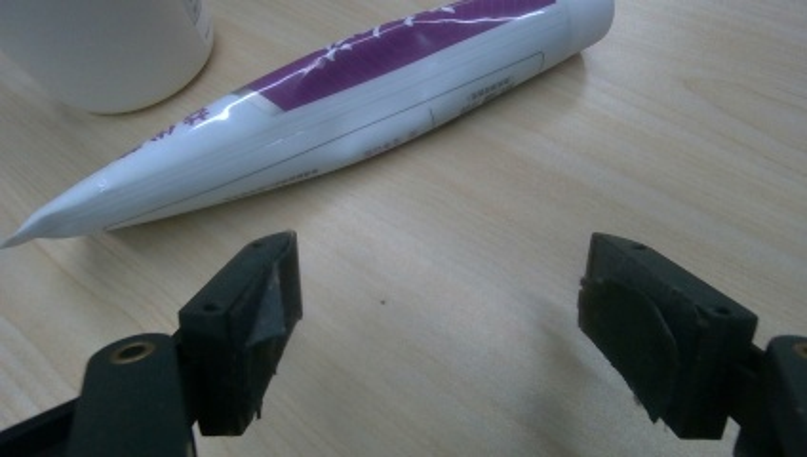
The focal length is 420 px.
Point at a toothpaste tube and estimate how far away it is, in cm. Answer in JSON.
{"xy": [381, 86], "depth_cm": 13.4}
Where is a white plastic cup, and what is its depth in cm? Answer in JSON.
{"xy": [113, 52], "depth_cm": 14.4}
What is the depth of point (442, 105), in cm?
14.2
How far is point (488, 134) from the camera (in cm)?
15.2
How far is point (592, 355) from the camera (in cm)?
11.6
